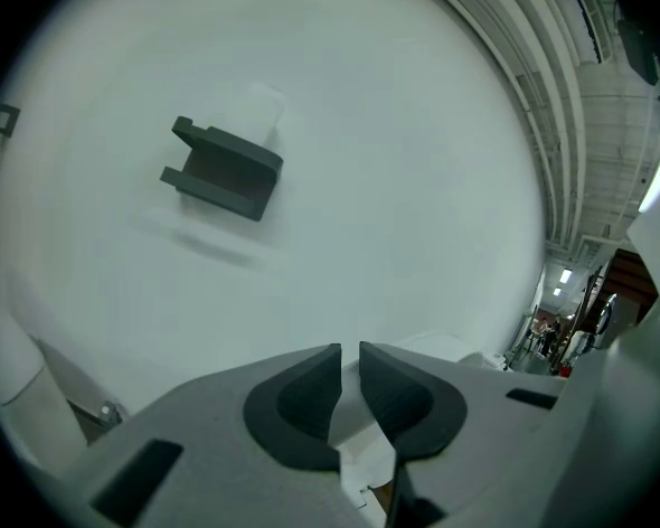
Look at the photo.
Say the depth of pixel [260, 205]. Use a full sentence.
Seen from the camera, pixel [260, 205] lies at a depth of 273 mm.
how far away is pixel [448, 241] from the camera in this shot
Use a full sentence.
Pixel [448, 241] sits 488 mm from the camera.
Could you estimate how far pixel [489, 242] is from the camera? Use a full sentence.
From where the picture was taken, pixel [489, 242] is about 610 mm away.
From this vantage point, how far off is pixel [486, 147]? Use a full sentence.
In this image, the depth of pixel [486, 147] is roughly 466 mm.
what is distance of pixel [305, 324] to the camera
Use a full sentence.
Pixel [305, 324] appears at a camera distance of 384 mm.
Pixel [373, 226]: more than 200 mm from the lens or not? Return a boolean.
True
